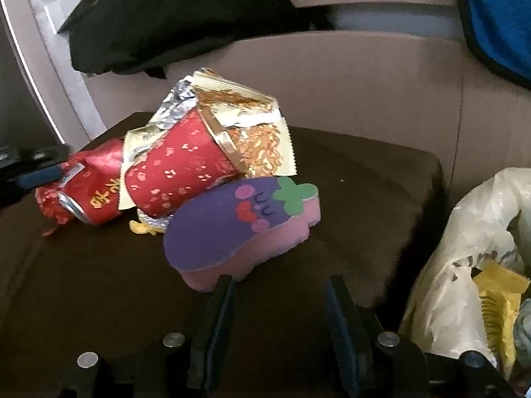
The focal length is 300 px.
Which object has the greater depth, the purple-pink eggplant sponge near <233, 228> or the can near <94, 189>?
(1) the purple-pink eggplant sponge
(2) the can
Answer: (2) the can
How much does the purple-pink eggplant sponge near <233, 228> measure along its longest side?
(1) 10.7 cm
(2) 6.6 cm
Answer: (1) 10.7 cm
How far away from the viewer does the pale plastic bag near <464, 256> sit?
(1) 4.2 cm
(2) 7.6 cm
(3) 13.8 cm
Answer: (3) 13.8 cm
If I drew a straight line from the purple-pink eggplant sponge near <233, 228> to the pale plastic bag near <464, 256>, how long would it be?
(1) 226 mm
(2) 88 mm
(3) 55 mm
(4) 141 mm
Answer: (4) 141 mm
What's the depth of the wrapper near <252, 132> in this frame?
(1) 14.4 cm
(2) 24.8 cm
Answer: (2) 24.8 cm
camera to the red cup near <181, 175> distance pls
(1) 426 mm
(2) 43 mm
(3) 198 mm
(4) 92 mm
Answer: (3) 198 mm
